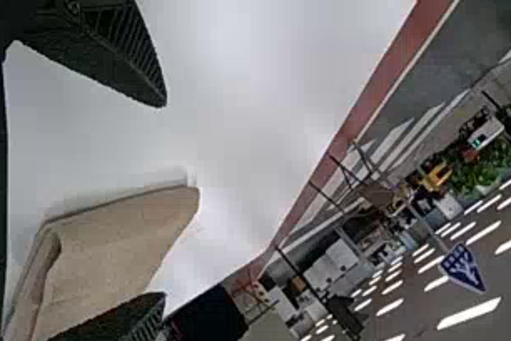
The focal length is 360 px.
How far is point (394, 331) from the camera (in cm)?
681.3
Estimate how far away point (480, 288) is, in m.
3.397
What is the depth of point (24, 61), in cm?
21.2
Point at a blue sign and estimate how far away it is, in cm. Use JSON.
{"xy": [460, 264], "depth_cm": 351.6}
